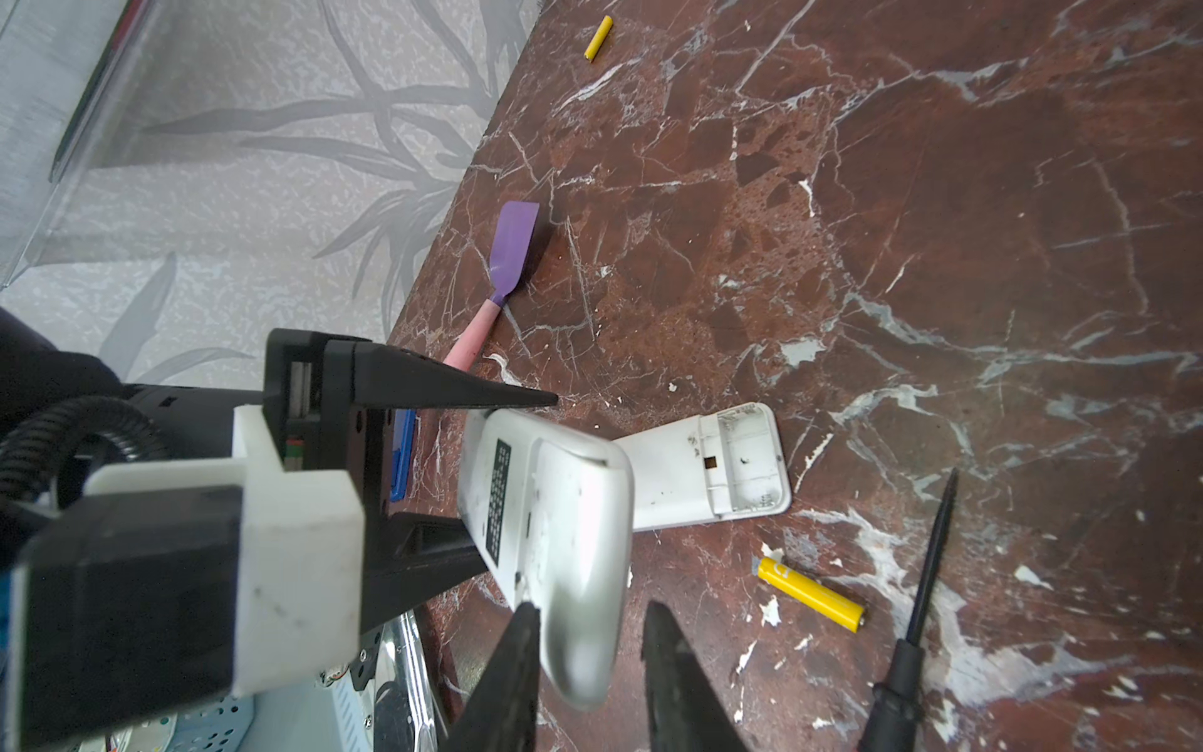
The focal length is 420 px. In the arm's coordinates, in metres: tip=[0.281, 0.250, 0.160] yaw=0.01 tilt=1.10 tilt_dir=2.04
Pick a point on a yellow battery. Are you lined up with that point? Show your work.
Yellow battery: pixel (774, 573)
Where the gripper would land if it went straight down: (581, 621)
Offset right in the image ~ -0.003 m
Offset up in the image ~ 0.014 m
Image right, in the arm's axes = (cos(yaw), sin(yaw)) = (cos(0.01), sin(0.01)) = (1.000, 0.010)
Image up, in the arm's axes = (-sin(yaw), cos(yaw)) = (-0.010, 1.000)
Move = offset right * image right + offset up * image up = -0.003 * (1.000, 0.010) + 0.014 * (-0.010, 1.000) = (-0.003, 0.014) m
Goal = tip + move = (0.281, 0.250) + (-0.003, 0.014) = (0.278, 0.264) m
Distance to move = sqrt((-0.003)**2 + 0.014**2) = 0.014 m
Lined up (within 0.02 m)? 0.014 < 0.02, so yes
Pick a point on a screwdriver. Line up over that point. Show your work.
Screwdriver: pixel (896, 714)
Where the gripper would land if it went straight down: (581, 621)
Offset right in the image ~ 0.033 m
Offset up in the image ~ -0.032 m
Image right, in the arm's axes = (cos(yaw), sin(yaw)) = (cos(0.01), sin(0.01)) = (1.000, 0.010)
Image up, in the arm's axes = (-sin(yaw), cos(yaw)) = (-0.010, 1.000)
Move = offset right * image right + offset up * image up = 0.033 * (1.000, 0.010) + (-0.032) * (-0.010, 1.000) = (0.033, -0.032) m
Goal = tip + move = (0.281, 0.250) + (0.033, -0.032) = (0.314, 0.218) m
Distance to move = sqrt(0.033**2 + (-0.032)**2) = 0.046 m
Lined up already (within 0.02 m)? 0.046 >= 0.02, so no
